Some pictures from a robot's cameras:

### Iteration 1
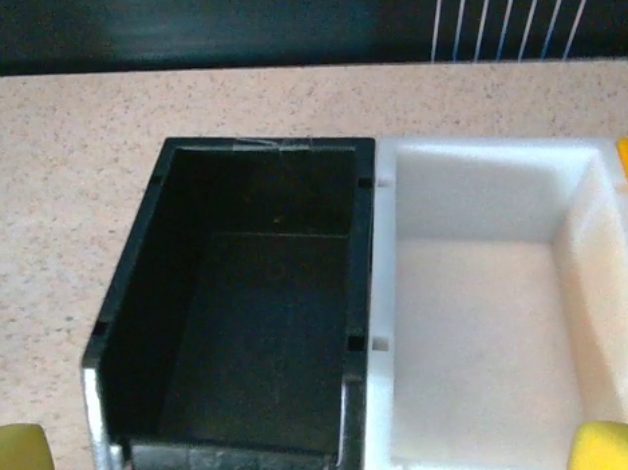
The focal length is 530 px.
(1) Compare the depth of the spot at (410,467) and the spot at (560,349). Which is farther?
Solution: spot at (560,349)
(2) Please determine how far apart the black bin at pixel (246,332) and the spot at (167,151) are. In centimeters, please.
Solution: 11.2
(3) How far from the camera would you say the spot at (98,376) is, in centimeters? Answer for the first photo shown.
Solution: 21.9
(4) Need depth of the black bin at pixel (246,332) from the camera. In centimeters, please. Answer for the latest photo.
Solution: 30.5

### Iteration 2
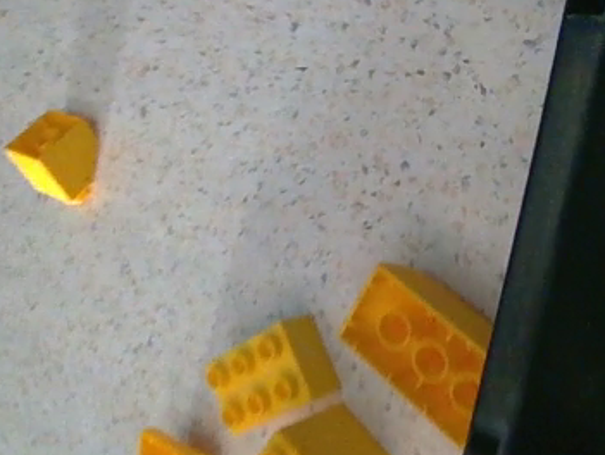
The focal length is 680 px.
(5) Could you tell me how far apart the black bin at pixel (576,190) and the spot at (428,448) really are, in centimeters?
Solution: 13.9

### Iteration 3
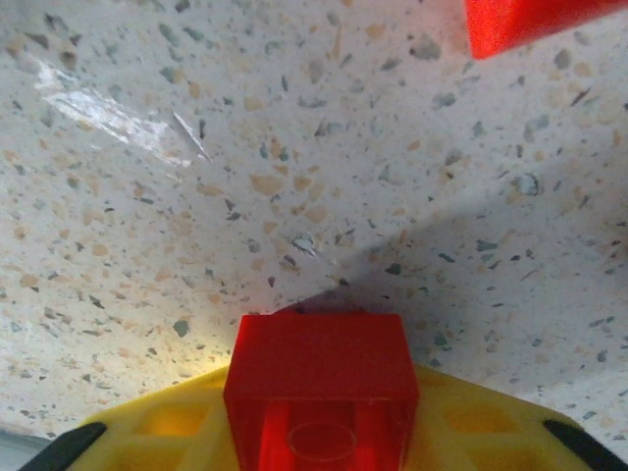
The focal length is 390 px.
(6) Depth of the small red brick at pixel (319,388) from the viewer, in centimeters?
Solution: 6.7
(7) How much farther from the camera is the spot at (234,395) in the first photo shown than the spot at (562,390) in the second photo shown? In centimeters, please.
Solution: 13.4
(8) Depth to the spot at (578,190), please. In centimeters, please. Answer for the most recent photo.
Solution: 6.7

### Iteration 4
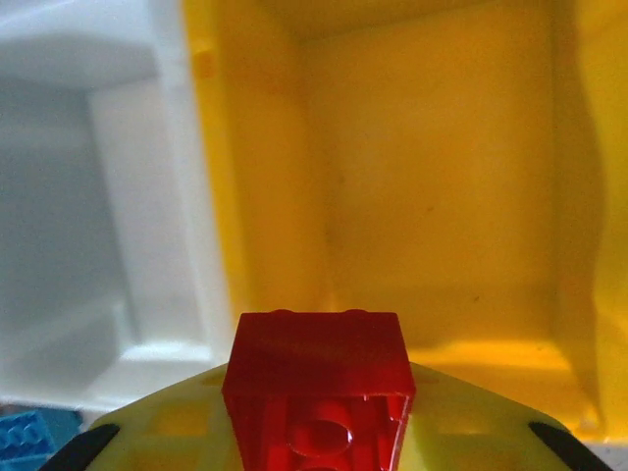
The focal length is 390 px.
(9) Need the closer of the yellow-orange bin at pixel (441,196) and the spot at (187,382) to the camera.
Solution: spot at (187,382)
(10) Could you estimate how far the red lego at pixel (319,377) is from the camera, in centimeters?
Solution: 7.0
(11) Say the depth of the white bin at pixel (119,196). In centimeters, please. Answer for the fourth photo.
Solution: 21.3
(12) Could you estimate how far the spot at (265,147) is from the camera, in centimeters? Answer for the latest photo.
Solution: 13.3
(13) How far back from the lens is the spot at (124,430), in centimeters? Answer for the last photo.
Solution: 6.1
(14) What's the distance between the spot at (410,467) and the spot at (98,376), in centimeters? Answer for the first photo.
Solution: 13.7
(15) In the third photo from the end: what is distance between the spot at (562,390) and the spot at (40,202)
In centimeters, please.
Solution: 31.5
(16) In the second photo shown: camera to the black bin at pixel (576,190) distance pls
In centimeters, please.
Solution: 12.4
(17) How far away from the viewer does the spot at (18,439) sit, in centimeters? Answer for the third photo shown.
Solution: 11.2
